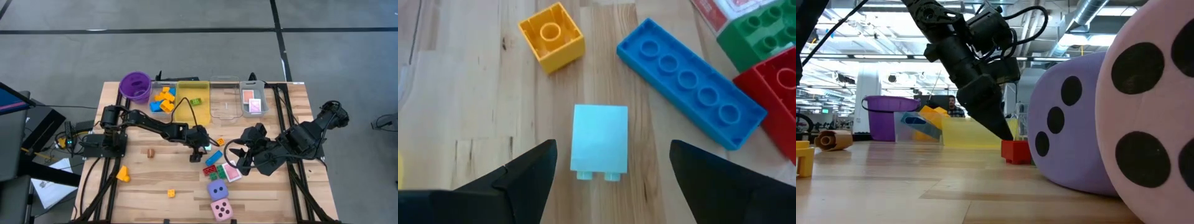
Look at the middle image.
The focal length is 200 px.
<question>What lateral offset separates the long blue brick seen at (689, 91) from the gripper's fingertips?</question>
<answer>4.8 centimetres right.</answer>
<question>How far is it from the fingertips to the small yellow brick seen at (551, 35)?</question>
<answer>8.5 centimetres.</answer>
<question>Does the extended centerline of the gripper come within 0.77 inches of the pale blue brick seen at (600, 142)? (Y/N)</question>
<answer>Y.</answer>
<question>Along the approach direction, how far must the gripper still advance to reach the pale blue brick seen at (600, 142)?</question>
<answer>0.6 centimetres.</answer>
